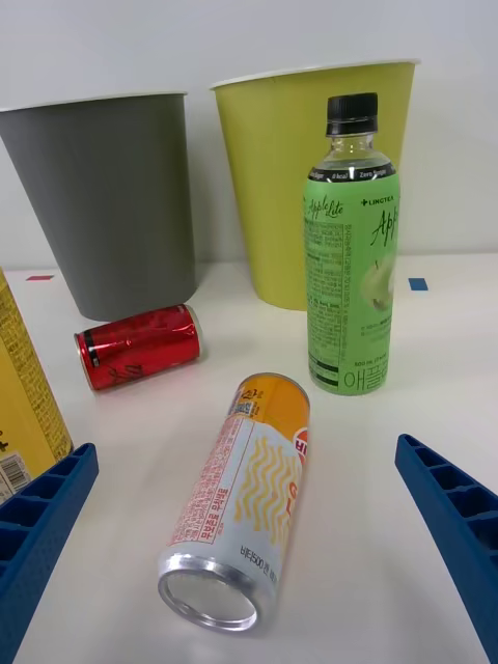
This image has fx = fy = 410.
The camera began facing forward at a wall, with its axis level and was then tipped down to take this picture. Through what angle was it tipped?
29 deg
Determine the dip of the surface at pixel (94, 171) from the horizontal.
80 deg
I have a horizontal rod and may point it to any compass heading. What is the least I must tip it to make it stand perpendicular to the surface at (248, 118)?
6 deg
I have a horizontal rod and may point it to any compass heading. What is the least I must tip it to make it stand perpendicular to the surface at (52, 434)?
2 deg
